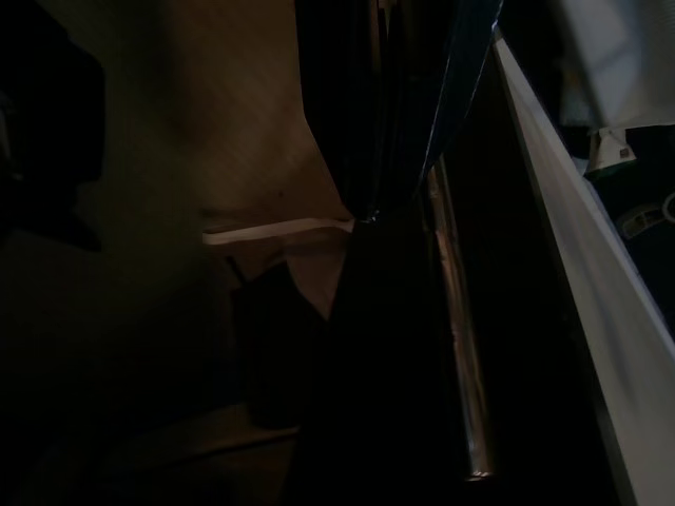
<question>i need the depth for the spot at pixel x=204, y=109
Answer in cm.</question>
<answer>83.1 cm</answer>
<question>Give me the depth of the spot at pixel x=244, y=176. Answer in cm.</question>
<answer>89.8 cm</answer>
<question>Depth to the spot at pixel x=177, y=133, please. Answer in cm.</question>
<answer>86.5 cm</answer>
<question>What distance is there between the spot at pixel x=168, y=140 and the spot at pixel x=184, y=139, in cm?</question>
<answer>3.6 cm</answer>
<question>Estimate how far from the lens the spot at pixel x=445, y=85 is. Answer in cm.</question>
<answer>6.9 cm</answer>
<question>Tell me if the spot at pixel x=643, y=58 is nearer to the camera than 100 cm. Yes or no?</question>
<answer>yes</answer>
